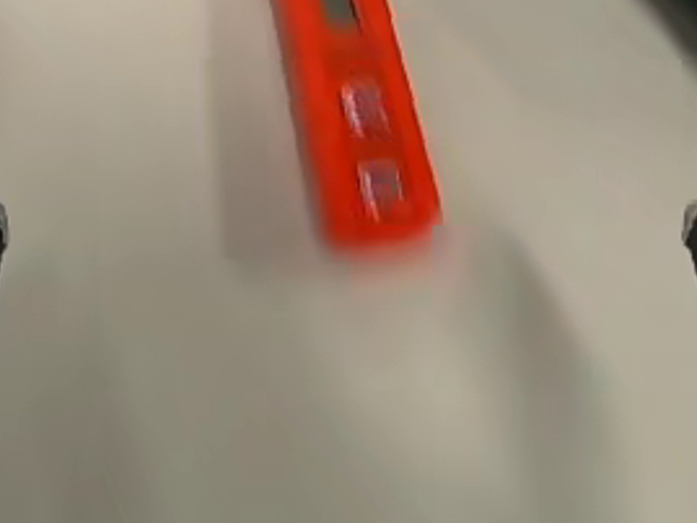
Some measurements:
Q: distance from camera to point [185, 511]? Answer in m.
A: 0.133 meters.
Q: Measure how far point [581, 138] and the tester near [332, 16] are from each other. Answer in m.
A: 0.043 meters.
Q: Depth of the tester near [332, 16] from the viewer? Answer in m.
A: 0.158 meters.
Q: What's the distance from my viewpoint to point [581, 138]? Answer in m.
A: 0.162 meters.
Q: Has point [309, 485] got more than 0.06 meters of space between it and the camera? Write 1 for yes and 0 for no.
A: 1
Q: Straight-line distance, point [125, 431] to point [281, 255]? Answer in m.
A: 0.033 meters.
